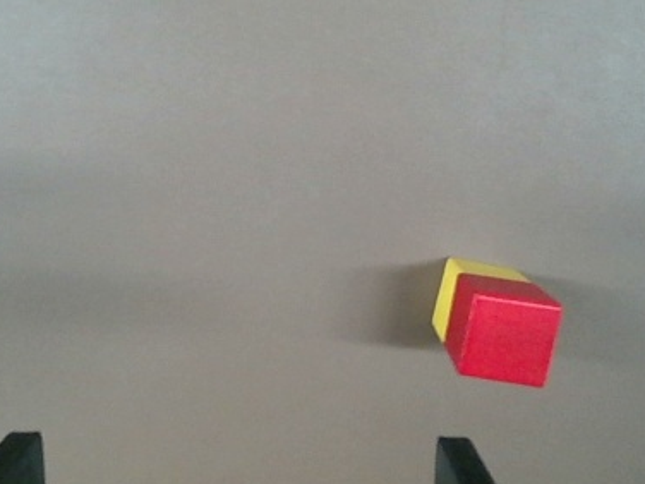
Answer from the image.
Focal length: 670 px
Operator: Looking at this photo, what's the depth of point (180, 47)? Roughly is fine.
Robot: 0.44 meters
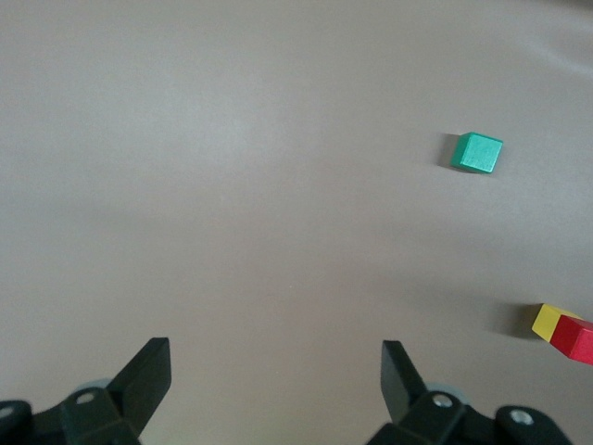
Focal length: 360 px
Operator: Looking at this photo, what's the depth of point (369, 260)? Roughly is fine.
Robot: 0.61 meters
